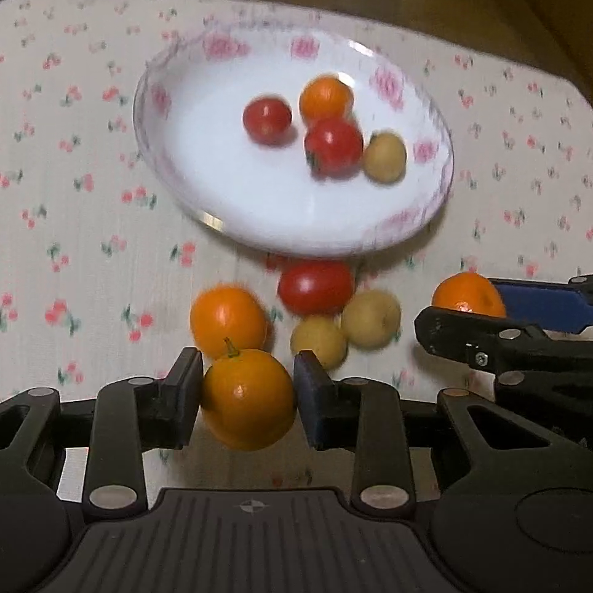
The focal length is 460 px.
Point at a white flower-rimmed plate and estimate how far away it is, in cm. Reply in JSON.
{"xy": [254, 194], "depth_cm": 24.9}
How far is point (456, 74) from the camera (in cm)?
34.0
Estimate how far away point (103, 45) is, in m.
0.31
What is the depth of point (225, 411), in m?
0.14
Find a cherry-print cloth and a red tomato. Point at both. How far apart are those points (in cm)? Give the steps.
Cherry-print cloth: pixel (8, 246), depth ≈ 21.9 cm
Red tomato: pixel (309, 288), depth ≈ 21.0 cm
Offset across the image ≈ 15.6 cm
Depth offset = 21.9 - 21.0 = 0.9 cm
Distance = sqrt(offset across the image^2 + depth offset^2) = sqrt(15.6^2 + 0.9^2) = 15.6 cm
